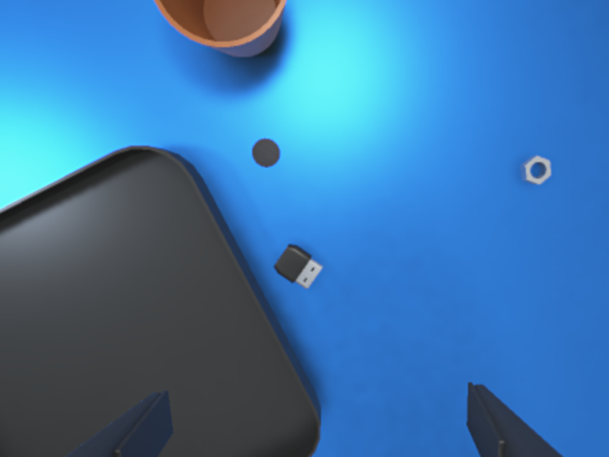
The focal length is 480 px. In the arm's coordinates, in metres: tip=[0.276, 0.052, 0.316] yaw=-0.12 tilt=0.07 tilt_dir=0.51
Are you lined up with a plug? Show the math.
Plug: pixel (298, 266)
Going straight down, the gripper lands at: (322, 255)
Offset right in the picture ≈ -0.019 m
Offset up in the picture ≈ -0.007 m
Picture right, in the arm's axes = (cos(yaw), sin(yaw)) = (cos(-0.12), sin(-0.12)) = (0.993, -0.120)
Picture up, in the arm's axes = (-sin(yaw), cos(yaw)) = (0.120, 0.993)
Move = offset right × picture right + offset up × picture up = -0.019 × (0.993, -0.120) + (-0.007) × (0.120, 0.993) = (-0.020, -0.005) m
Target = tip + move = (0.276, 0.052) + (-0.020, -0.005) = (0.256, 0.047) m
Length of the move = √((-0.020)² + (-0.005)²) = 0.021 m
Lined up (within 0.02 m)? 0.021 ≥ 0.02, so no
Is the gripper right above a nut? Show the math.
Nut: pixel (543, 172)
Going straight down, the gripper lands at: (322, 255)
Offset right in the picture ≈ 0.177 m
Offset up in the picture ≈ 0.060 m
Picture right, in the arm's axes = (cos(yaw), sin(yaw)) = (cos(-0.12), sin(-0.12)) = (0.993, -0.120)
Picture up, in the arm's axes = (-sin(yaw), cos(yaw)) = (0.120, 0.993)
Move = offset right × picture right + offset up × picture up = 0.177 × (0.993, -0.120) + 0.060 × (0.120, 0.993) = (0.183, 0.038) m
Target = tip + move = (0.276, 0.052) + (0.183, 0.038) = (0.459, 0.090) m
Length of the move = √(0.183² + 0.038²) = 0.187 m
Lined up (within 0.02 m)? 0.187 ≥ 0.02, so no
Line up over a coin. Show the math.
Coin: pixel (266, 153)
Going straight down, the gripper lands at: (322, 255)
Offset right in the picture ≈ -0.040 m
Offset up in the picture ≈ 0.081 m
Picture right, in the arm's axes = (cos(yaw), sin(yaw)) = (cos(-0.12), sin(-0.12)) = (0.993, -0.120)
Picture up, in the arm's axes = (-sin(yaw), cos(yaw)) = (0.120, 0.993)
Move = offset right × picture right + offset up × picture up = -0.040 × (0.993, -0.120) + 0.081 × (0.120, 0.993) = (-0.030, 0.085) m
Target = tip + move = (0.276, 0.052) + (-0.030, 0.085) = (0.246, 0.137) m
Length of the move = √((-0.030)² + 0.085²) = 0.090 m
Lined up before the move (within 0.02 m)? 0.090 ≥ 0.02, so no
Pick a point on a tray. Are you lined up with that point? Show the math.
Tray: pixel (100, 337)
Going straight down, the gripper lands at: (322, 255)
Offset right in the picture ≈ -0.185 m
Offset up in the picture ≈ -0.061 m
Picture right, in the arm's axes = (cos(yaw), sin(yaw)) = (cos(-0.12), sin(-0.12)) = (0.993, -0.120)
Picture up, in the arm's axes = (-sin(yaw), cos(yaw)) = (0.120, 0.993)
Move = offset right × picture right + offset up × picture up = -0.185 × (0.993, -0.120) + (-0.061) × (0.120, 0.993) = (-0.191, -0.038) m
Target = tip + move = (0.276, 0.052) + (-0.191, -0.038) = (0.085, 0.014) m
Length of the move = √((-0.191)² + (-0.038)²) = 0.195 m
Lined up (within 0.02 m)? 0.195 ≥ 0.02, so no
